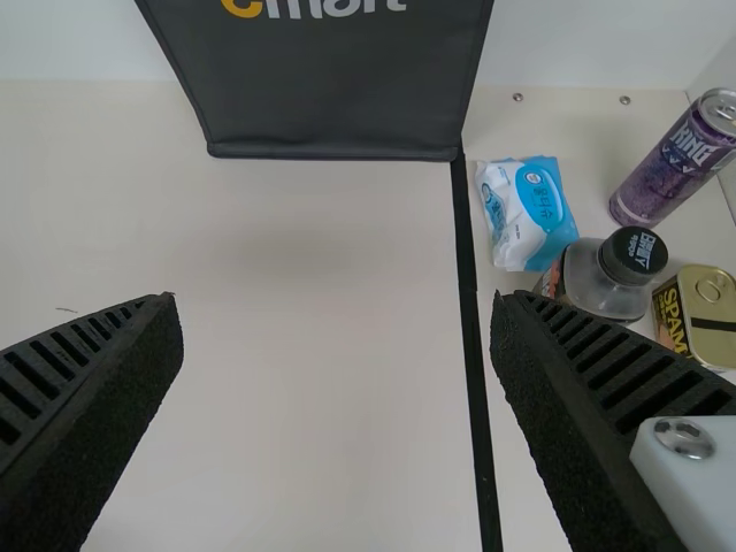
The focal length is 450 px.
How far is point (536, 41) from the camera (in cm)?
54.2
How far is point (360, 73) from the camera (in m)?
0.436
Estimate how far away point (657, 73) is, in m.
0.583
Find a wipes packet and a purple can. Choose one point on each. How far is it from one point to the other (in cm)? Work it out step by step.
Wipes packet: at (530, 219), depth: about 44.9 cm
Purple can: at (698, 146), depth: about 38.7 cm
Gap across the image: about 13.7 cm
Depth gap = 44.9 - 38.7 = 6.2 cm
Total distance = sqrt(gap across the image^2 + depth gap^2) = sqrt(13.7^2 + 6.2^2) = 15.0 cm
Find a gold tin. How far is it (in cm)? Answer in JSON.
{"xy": [696, 304], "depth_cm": 42.1}
